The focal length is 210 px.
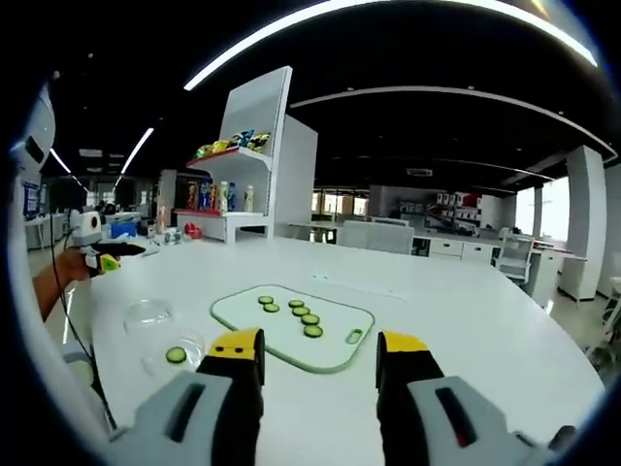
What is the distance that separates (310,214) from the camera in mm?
3691

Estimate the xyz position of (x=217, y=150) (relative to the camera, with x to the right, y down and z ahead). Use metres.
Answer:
(-0.714, -0.562, 1.176)

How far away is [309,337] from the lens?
291mm

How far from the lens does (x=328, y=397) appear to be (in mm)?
174

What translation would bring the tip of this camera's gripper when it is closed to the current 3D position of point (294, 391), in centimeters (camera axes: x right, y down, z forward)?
(-4.4, 12.3, 5.2)

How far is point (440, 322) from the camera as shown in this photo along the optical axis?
333mm

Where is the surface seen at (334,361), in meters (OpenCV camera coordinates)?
(0.015, 0.171, 0.235)

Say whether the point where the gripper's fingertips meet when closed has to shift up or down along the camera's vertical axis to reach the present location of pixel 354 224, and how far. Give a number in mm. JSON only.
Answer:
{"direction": "up", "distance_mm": 110}

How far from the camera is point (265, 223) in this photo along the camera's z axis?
1282 mm

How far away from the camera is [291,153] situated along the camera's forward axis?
3.101m

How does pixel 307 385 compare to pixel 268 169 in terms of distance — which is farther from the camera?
pixel 268 169

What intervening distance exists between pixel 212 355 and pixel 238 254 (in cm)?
80.2

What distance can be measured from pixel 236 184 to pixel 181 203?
6.472m

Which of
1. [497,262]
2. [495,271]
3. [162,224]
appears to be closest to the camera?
[495,271]

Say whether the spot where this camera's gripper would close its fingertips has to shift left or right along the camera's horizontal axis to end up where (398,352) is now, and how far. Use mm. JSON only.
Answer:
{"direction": "right", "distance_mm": 24}

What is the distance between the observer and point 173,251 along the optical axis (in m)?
0.709

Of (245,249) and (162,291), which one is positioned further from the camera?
(245,249)

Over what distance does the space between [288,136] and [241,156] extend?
7.193 ft

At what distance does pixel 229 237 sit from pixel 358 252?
0.688m

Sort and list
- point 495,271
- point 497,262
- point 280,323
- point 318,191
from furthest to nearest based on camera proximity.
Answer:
point 318,191
point 497,262
point 495,271
point 280,323

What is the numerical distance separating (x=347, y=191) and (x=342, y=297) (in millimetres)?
5882

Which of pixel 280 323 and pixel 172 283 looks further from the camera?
pixel 172 283

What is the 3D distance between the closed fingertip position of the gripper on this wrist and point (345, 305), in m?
0.306

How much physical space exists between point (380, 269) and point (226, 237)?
79.3cm

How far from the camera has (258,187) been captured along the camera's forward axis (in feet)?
4.265

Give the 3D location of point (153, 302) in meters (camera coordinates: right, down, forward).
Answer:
(-0.356, 0.144, 0.302)

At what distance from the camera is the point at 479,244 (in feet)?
6.068
